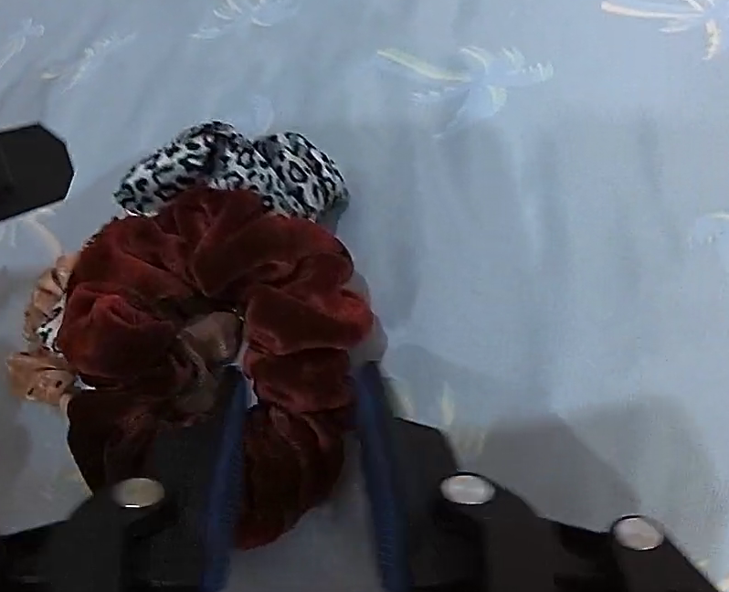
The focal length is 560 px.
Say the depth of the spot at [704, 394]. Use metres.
0.11
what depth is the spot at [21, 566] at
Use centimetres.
6
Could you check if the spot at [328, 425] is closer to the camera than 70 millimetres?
nope
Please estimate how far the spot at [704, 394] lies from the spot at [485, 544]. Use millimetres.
77
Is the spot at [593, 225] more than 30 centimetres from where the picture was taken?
nope
